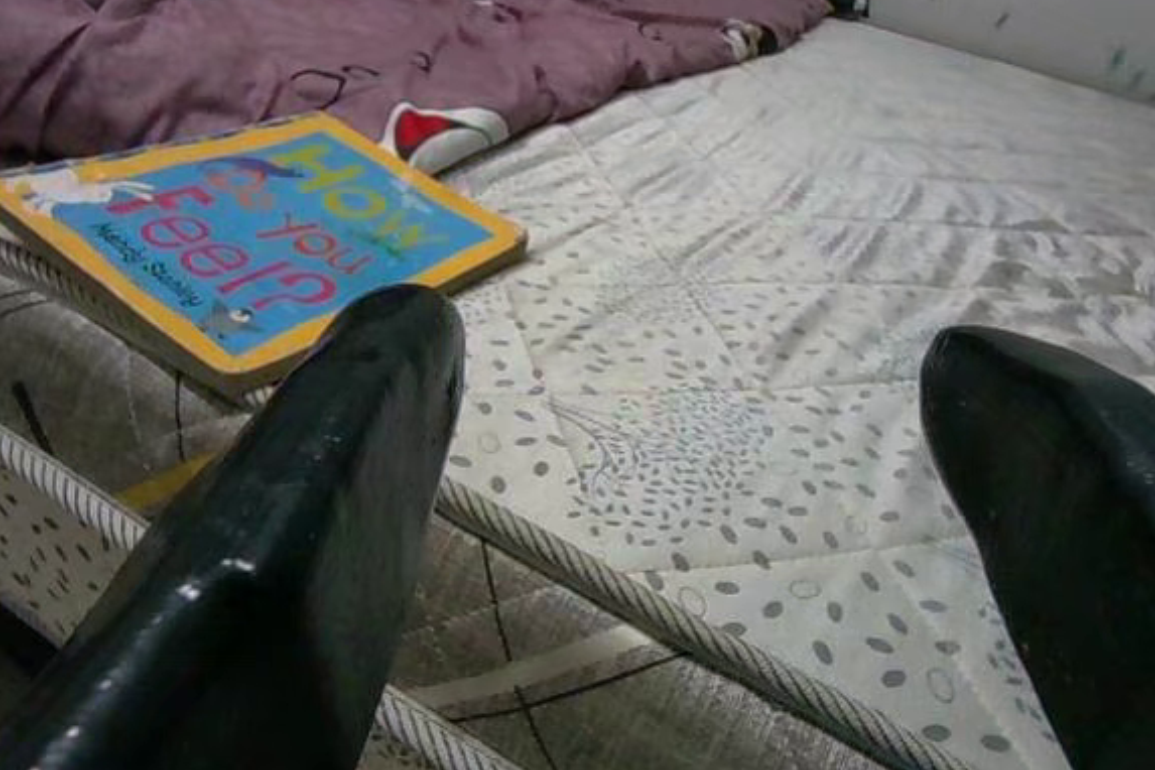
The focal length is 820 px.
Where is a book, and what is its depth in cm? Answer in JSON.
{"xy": [240, 228], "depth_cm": 38.7}
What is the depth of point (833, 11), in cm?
137.4
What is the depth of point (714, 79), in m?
0.88
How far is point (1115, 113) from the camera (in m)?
1.15
